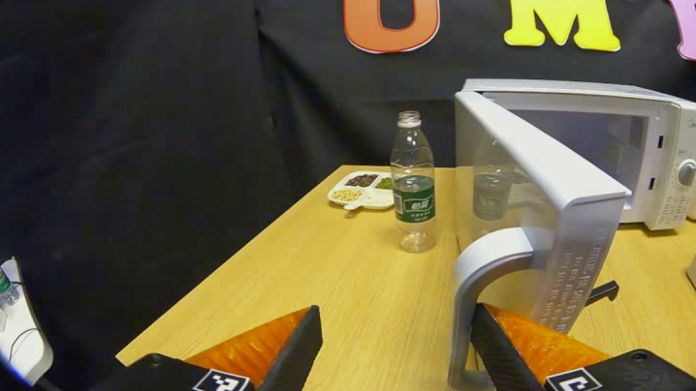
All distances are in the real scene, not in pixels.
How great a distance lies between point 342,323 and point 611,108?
0.455 metres

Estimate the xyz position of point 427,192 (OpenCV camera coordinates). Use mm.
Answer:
(104, -5, 399)

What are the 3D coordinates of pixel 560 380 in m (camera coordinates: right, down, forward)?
(0.059, 0.066, 0.061)

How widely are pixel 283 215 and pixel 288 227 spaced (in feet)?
0.182

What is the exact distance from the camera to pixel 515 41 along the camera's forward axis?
0.619 metres

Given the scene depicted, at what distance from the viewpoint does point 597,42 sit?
0.523 meters

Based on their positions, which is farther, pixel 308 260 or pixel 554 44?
pixel 554 44

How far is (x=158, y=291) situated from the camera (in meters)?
0.748

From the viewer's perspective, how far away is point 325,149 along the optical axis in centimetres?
89.9

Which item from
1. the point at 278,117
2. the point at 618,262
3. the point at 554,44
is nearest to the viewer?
the point at 618,262

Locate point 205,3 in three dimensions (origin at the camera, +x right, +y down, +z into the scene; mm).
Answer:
(-430, -577, 630)

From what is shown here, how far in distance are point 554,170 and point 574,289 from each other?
6.0 cm

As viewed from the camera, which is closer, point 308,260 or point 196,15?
point 308,260

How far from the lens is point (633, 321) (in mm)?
202

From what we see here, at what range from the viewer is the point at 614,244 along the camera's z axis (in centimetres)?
32.5

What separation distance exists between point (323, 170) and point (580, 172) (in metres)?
0.845

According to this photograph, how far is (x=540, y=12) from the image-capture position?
558 millimetres

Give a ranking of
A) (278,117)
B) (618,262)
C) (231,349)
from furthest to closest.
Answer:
(278,117)
(618,262)
(231,349)

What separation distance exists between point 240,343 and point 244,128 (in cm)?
80.5

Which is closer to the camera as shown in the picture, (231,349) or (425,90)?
(231,349)

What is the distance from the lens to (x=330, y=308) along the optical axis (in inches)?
13.61

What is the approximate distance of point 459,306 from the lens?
130 mm

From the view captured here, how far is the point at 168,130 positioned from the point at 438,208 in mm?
685
